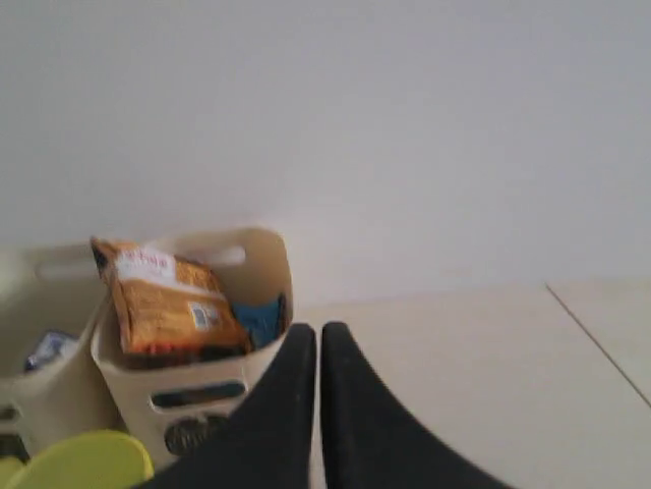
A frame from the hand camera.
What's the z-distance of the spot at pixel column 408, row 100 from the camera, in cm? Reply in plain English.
The camera is separated from the spot at pixel column 408, row 100 by 53.9 centimetres.
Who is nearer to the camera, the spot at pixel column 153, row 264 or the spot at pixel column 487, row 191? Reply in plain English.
Measured from the camera, the closer of the spot at pixel column 153, row 264 and the spot at pixel column 487, row 191 is the spot at pixel column 153, row 264.
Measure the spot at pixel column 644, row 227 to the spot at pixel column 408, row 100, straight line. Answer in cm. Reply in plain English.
Going straight from the spot at pixel column 644, row 227 to the spot at pixel column 408, row 100 covers 36.1 centimetres.
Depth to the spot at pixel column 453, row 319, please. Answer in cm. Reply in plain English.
As far as I can tell, the spot at pixel column 453, row 319 is 63.3 centimetres from the camera.
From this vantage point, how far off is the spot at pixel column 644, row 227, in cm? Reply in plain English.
Looking through the camera, the spot at pixel column 644, row 227 is about 64.4 centimetres away.
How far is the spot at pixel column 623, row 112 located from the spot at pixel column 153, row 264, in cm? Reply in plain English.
The Euclidean distance from the spot at pixel column 623, row 112 to the spot at pixel column 153, row 264 measures 53.4 centimetres.
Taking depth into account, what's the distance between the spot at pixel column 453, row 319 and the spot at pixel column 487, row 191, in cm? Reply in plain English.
The spot at pixel column 453, row 319 and the spot at pixel column 487, row 191 are 16.6 centimetres apart.
